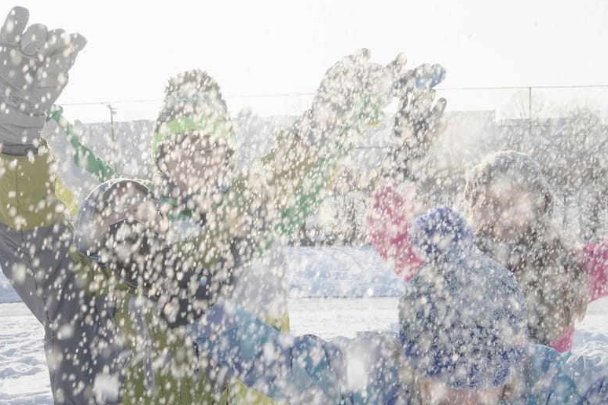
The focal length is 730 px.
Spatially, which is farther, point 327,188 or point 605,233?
point 605,233

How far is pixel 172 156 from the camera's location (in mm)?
2208

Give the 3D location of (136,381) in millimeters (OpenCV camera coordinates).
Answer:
(-433, 464, 1836)

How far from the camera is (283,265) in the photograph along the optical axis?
2422 mm

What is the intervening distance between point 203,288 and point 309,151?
0.79 meters

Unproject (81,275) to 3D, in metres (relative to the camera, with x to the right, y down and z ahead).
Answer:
(-0.57, 0.19, 1.86)

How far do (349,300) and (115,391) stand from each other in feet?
28.6

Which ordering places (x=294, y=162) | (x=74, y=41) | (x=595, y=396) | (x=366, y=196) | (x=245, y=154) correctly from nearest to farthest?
(x=595, y=396) → (x=74, y=41) → (x=294, y=162) → (x=366, y=196) → (x=245, y=154)

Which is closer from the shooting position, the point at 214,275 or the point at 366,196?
the point at 214,275

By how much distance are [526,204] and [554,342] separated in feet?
1.54

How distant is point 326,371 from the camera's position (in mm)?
1715

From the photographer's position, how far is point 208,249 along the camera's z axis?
211 cm

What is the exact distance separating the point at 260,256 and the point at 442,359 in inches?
31.1

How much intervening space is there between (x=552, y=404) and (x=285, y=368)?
2.02 ft

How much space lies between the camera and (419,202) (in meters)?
2.84

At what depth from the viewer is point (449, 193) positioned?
14205 mm

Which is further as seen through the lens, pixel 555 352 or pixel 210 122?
pixel 210 122

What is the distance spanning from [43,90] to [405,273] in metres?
1.33

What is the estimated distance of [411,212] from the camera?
8.92 ft

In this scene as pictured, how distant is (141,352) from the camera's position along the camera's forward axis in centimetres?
186

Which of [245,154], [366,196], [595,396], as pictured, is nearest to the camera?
[595,396]

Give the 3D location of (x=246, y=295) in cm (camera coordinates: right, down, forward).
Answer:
(-17, 28, 217)

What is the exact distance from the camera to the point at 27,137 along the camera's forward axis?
6.23 feet
